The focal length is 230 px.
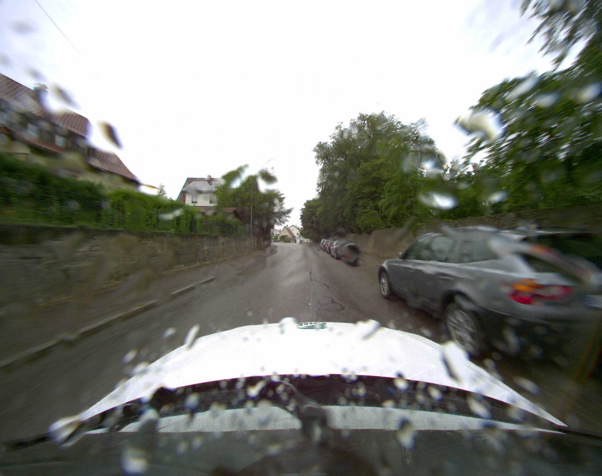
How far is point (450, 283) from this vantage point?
3.14m

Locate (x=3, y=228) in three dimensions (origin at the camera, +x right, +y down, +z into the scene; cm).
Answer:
(-579, -15, 432)

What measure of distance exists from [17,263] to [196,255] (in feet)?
24.0

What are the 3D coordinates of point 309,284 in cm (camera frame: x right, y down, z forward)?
(13, 159, 764)

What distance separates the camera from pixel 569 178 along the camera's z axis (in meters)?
5.87

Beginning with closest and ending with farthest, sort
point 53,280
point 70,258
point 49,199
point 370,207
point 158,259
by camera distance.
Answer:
point 53,280 < point 70,258 < point 49,199 < point 158,259 < point 370,207

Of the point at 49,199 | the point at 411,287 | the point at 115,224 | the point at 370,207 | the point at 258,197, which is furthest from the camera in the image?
the point at 258,197

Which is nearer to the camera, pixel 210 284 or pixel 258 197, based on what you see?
pixel 210 284

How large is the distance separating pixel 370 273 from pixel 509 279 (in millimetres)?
7533

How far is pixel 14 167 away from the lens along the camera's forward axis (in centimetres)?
531

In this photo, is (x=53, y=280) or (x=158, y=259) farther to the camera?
(x=158, y=259)

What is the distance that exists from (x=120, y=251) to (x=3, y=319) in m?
2.98

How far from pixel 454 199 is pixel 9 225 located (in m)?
15.0

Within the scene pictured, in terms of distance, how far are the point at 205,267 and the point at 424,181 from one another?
43.0ft

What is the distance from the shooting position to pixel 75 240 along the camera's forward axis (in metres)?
5.71

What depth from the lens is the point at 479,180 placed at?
5945mm

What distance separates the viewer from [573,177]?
19.0ft

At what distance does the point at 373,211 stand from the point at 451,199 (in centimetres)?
1079

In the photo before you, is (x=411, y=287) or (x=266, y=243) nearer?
(x=411, y=287)

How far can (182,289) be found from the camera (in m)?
6.83

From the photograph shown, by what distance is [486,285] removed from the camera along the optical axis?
261 cm

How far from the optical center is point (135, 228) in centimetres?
796

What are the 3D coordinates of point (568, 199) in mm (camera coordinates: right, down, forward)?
(31849, -4483, 27250)
